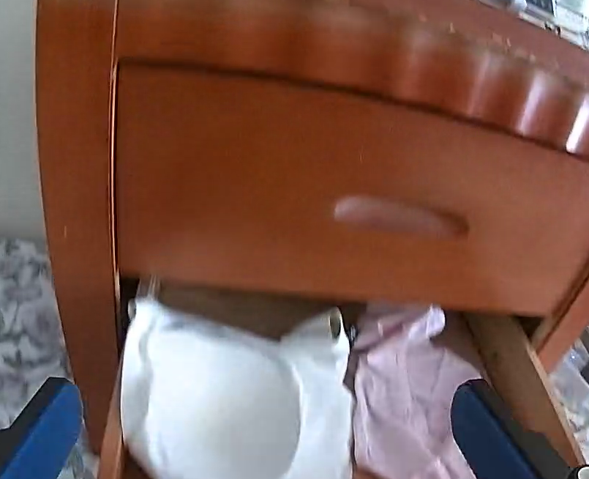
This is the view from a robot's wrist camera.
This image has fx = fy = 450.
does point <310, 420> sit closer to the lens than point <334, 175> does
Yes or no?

no

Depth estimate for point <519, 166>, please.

272 mm

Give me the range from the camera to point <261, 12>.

202 mm

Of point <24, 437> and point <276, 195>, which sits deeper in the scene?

point <276, 195>

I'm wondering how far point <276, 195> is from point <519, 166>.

164 mm

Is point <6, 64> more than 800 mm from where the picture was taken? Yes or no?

no

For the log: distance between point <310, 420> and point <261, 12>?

272 mm

